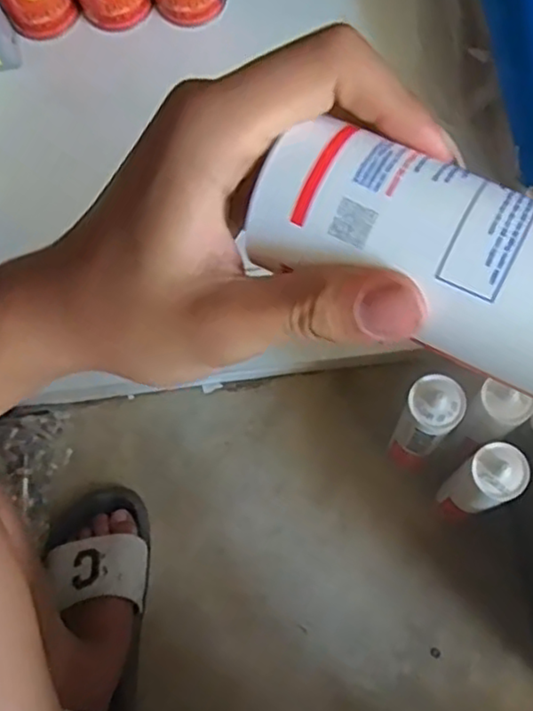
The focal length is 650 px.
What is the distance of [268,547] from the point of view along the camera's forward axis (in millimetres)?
751

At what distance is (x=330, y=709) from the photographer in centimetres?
69.2

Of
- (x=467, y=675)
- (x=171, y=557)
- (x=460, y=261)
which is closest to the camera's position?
(x=460, y=261)

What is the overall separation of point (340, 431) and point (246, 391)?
126 millimetres

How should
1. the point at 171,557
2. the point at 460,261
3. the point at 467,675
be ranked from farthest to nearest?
the point at 171,557
the point at 467,675
the point at 460,261

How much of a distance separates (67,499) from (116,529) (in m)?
0.078

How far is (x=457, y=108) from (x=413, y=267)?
0.359 meters

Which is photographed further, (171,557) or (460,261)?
(171,557)

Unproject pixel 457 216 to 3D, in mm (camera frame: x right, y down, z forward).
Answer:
(49, -35, 163)

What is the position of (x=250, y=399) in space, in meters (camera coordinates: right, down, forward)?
(-0.019, 0.055, 0.799)

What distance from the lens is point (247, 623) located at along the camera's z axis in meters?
0.732

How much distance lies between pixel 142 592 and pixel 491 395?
43.2 centimetres

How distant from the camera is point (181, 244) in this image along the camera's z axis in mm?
181

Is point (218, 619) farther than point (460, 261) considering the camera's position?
Yes

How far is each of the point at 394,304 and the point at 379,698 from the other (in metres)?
0.658

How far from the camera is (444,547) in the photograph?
2.344ft

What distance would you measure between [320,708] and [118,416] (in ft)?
1.330

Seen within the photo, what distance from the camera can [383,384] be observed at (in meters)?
0.753

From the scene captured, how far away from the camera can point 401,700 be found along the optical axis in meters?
0.686

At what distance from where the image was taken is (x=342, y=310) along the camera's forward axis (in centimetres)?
16.8

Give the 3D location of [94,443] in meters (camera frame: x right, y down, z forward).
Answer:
(-0.205, 0.106, 0.801)

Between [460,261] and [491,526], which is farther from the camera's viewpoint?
[491,526]

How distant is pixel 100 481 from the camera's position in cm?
78.8
